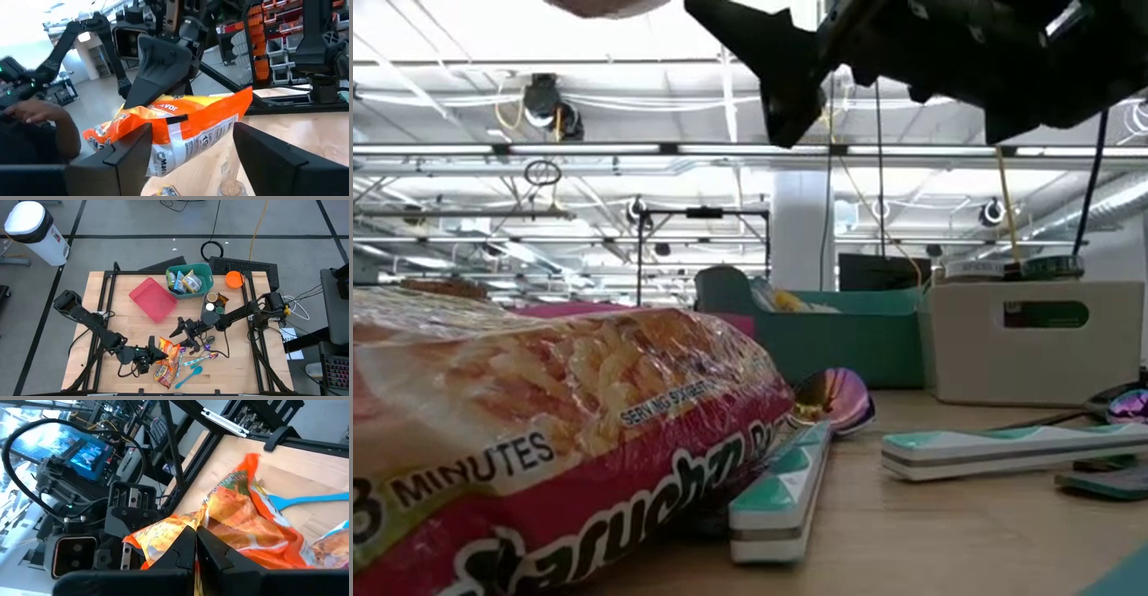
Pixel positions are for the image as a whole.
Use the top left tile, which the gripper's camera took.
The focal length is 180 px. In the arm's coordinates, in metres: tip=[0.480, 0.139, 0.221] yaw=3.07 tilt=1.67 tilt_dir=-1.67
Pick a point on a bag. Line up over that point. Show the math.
Bag: at (185, 127)
Going straight down, the gripper lands at: (193, 132)
Gap right in the image ≈ -0.004 m
Gap up in the image ≈ 0.001 m
Image right, in the arm's axes = (cos(yaw), sin(yaw)) = (cos(3.07), sin(3.07)) = (-0.997, 0.072)
Image up, in the arm's axes = (-sin(yaw), cos(yaw)) = (-0.072, -0.997)
Move = gap right * image right + gap up * image up = -0.004 * (-0.997, 0.072) + 0.001 * (-0.072, -0.997) = (0.004, -0.001) m
New position = tip + move = (0.480, 0.139) + (0.004, -0.001) = (0.484, 0.138) m
Length of the move = sqrt(0.004^2 + (-0.001)^2) = 0.004 m
Already lined up (within 0.02 m)? 0.004 < 0.02, so yes
